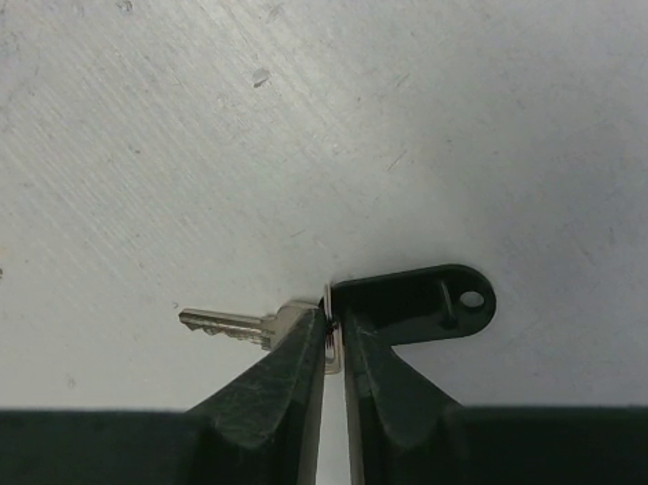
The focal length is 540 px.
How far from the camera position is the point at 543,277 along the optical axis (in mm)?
135

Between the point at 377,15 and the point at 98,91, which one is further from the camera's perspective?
the point at 98,91

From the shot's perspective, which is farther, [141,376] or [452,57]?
[141,376]

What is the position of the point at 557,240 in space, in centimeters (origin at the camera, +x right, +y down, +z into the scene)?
(5.7, -0.1, 13.1)

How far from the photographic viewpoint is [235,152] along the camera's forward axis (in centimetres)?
14.4

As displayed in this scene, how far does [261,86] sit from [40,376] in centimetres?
13.9

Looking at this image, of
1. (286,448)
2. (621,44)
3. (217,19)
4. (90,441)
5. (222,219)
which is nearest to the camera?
(90,441)

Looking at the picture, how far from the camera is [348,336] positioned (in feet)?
0.43

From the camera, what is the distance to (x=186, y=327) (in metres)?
0.17

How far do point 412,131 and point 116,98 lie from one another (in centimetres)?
7.9

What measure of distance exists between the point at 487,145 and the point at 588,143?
0.073 feet

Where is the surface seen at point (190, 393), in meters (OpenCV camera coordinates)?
(-0.045, 0.051, 0.183)

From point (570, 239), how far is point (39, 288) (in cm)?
16.3

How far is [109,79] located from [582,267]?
0.13 m

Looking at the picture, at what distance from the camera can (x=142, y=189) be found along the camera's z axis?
156 millimetres

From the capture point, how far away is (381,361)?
0.336 ft

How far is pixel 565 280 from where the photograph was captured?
0.440 feet

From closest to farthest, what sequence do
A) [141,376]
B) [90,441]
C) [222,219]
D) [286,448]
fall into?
1. [90,441]
2. [286,448]
3. [222,219]
4. [141,376]

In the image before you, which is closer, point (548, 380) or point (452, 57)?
point (452, 57)

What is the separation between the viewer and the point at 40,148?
15.9cm

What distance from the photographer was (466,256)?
0.14 metres

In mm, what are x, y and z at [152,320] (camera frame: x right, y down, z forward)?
(-54, 25, 174)

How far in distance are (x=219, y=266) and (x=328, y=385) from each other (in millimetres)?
49
